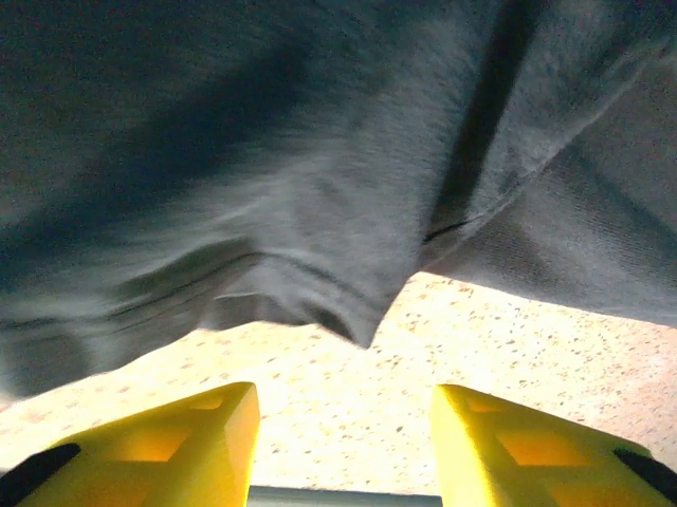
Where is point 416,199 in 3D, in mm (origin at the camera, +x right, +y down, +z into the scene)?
(19, -13, 101)

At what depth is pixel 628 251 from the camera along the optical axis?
0.138 metres

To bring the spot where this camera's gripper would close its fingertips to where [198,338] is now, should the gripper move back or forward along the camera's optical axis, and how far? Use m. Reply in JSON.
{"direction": "forward", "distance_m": 0.052}

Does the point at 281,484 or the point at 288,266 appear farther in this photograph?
the point at 281,484

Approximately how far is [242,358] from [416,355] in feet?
0.238

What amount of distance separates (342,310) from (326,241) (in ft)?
0.085

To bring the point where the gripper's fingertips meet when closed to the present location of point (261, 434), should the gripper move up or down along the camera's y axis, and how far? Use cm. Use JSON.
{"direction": "down", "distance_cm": 4.9}

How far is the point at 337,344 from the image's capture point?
162 mm

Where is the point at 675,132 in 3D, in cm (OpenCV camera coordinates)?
(10.4, -3.7, 12.6)

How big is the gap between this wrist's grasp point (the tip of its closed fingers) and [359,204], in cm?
4.7

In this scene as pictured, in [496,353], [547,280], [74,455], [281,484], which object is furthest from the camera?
[281,484]

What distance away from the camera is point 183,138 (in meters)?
0.084

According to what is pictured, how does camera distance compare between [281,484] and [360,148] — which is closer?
[360,148]

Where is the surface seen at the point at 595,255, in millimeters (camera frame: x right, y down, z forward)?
(85, 1, 135)

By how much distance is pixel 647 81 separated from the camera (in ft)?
0.369

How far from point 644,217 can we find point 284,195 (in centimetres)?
12.4

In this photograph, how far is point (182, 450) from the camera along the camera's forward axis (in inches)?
2.51

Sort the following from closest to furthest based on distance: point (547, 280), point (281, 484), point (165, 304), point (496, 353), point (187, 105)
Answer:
point (187, 105)
point (165, 304)
point (547, 280)
point (496, 353)
point (281, 484)

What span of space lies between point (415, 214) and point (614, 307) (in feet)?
0.350

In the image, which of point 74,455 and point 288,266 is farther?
point 288,266

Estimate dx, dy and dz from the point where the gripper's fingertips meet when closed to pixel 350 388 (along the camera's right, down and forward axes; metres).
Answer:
(0.004, 0.025, 0.088)

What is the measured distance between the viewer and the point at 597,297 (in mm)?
149

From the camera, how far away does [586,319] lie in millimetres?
186

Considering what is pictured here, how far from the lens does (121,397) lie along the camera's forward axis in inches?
6.09

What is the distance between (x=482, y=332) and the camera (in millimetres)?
176

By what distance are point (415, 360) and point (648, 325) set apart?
0.122 m

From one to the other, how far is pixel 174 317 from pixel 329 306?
44mm
